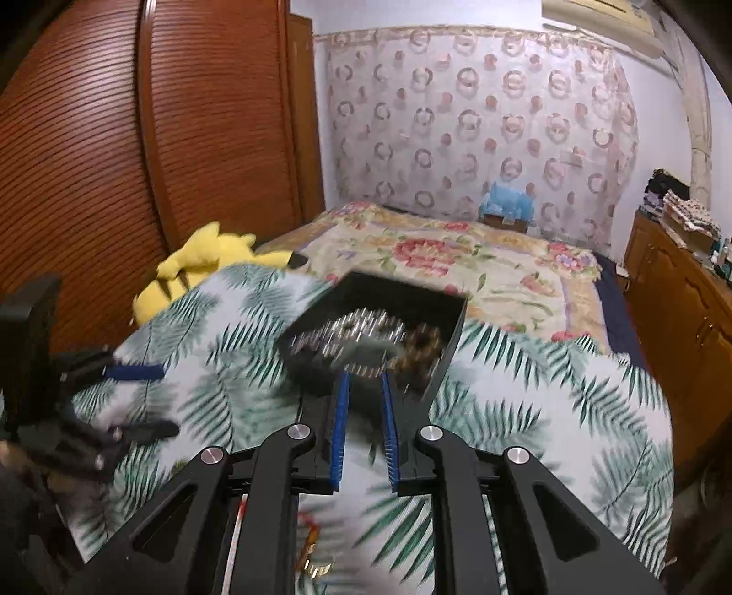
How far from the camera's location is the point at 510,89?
1.231m

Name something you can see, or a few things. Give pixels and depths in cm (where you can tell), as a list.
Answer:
- wooden wardrobe (137, 160)
- floral bed (457, 261): 102.0 cm

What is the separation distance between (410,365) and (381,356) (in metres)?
0.044

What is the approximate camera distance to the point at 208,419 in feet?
0.728

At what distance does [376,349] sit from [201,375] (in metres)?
0.192

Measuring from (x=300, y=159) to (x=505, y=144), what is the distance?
1330 millimetres

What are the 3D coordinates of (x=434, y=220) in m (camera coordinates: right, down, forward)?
(0.356, -0.449, 1.361)

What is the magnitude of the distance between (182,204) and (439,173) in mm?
1671

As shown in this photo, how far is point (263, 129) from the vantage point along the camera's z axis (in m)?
1.005

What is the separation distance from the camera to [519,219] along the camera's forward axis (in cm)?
159.4

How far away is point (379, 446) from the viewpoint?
0.201 meters

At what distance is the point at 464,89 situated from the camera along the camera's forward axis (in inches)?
54.15

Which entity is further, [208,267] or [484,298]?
[484,298]

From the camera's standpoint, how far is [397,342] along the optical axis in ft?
0.901

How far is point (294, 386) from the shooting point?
252mm

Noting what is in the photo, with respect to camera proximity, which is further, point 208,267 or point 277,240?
point 277,240

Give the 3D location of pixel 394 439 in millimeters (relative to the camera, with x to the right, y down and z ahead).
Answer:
(9, 39, 78)

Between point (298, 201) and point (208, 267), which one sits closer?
point (208, 267)
